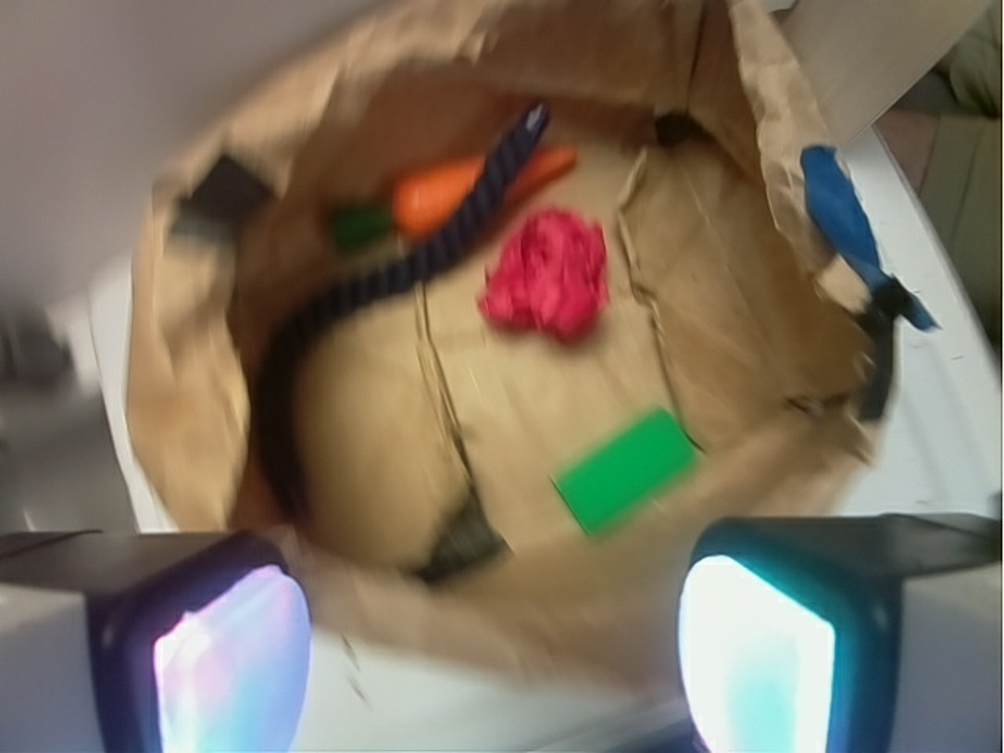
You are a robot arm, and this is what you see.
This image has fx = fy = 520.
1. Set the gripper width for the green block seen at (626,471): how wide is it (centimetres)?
3
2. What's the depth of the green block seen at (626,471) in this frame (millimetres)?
230
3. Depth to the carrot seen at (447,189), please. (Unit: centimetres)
25
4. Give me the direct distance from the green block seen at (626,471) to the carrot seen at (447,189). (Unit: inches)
6
